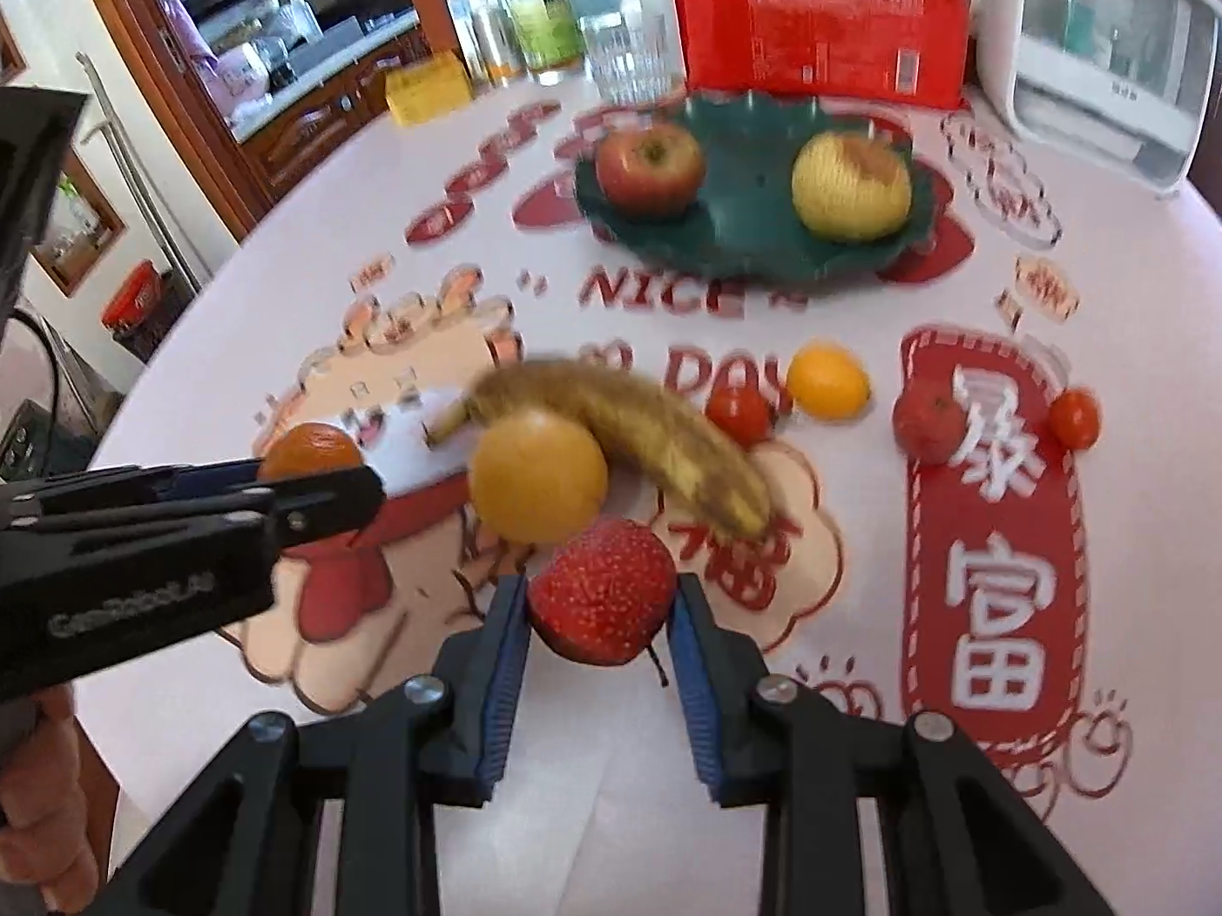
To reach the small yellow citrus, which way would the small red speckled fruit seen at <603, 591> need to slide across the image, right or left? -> right
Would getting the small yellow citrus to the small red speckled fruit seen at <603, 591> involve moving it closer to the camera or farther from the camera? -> closer
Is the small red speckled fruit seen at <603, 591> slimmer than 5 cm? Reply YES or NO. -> YES
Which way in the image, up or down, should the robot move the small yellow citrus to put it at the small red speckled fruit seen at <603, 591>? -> down
